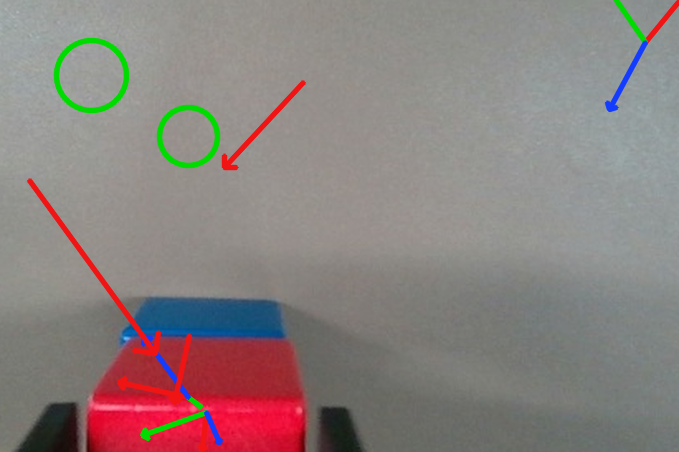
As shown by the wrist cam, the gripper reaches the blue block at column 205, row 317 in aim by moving up.
